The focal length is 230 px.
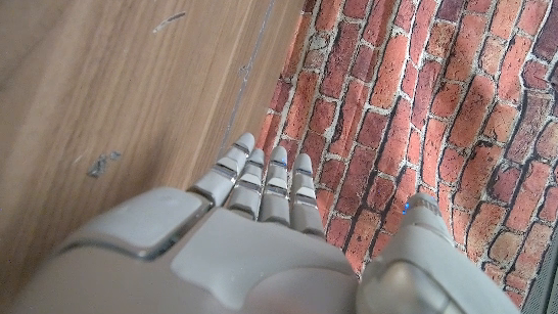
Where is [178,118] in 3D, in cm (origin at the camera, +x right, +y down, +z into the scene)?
(-9.4, -3.3, 22.5)

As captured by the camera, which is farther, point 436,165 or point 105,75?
point 436,165

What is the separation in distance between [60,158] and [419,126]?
698 millimetres

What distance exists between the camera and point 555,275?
0.958 meters

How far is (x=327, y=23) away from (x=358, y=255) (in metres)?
0.611

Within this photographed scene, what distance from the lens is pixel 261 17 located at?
0.360 metres

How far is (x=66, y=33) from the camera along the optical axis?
116mm

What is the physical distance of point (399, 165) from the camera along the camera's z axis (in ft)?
1.863

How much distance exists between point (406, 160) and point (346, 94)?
223 millimetres

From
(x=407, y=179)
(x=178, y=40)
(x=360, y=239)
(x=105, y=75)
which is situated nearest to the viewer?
(x=105, y=75)

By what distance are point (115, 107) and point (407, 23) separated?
68.6 centimetres

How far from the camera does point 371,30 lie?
59.9 cm

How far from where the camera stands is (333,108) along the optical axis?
24.05 inches

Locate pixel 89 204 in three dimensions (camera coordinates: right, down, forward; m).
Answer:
(-0.122, 0.029, 0.156)

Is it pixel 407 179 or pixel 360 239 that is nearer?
pixel 407 179

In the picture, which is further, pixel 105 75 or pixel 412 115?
pixel 412 115

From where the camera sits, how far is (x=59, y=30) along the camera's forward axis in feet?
0.372

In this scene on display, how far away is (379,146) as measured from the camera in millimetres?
579

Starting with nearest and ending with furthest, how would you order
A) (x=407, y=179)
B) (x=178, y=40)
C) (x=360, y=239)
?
1. (x=178, y=40)
2. (x=407, y=179)
3. (x=360, y=239)

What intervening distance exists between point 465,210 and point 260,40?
0.679 m

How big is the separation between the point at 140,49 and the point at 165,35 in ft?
0.085

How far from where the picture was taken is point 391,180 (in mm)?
572

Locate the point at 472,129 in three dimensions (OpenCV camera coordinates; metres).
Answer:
(0.526, -0.069, 0.580)
